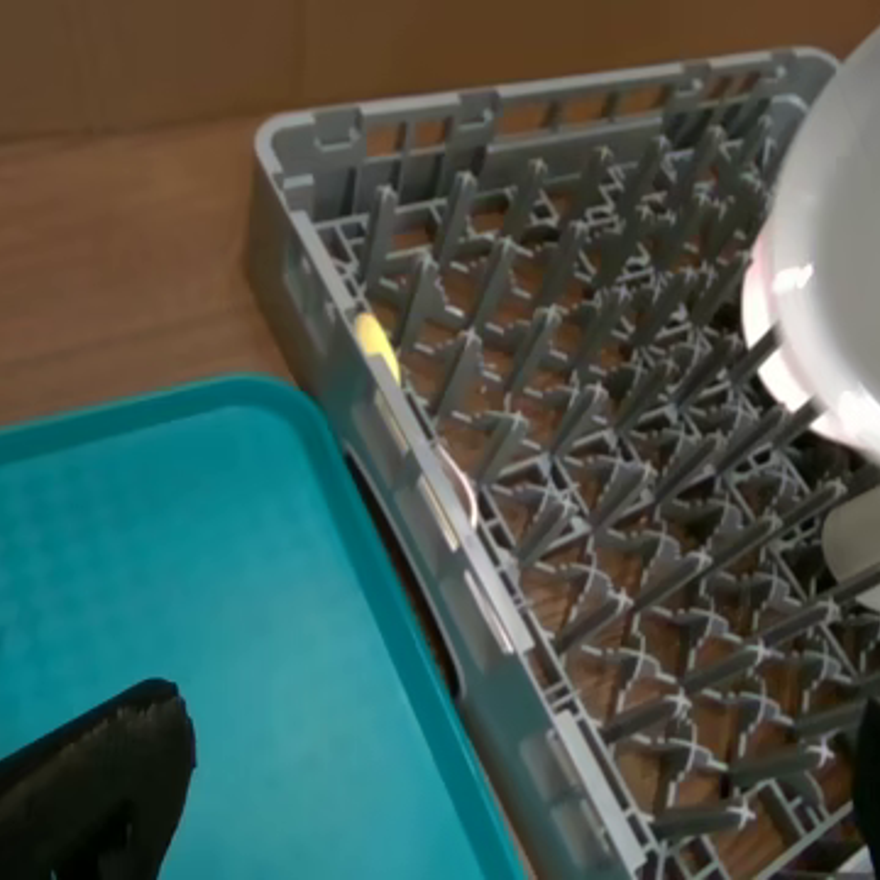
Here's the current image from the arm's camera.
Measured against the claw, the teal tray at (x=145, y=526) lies left.
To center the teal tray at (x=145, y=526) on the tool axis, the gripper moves 7.9 in to the left and 6.0 in down.
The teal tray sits 16.4 in from the camera.
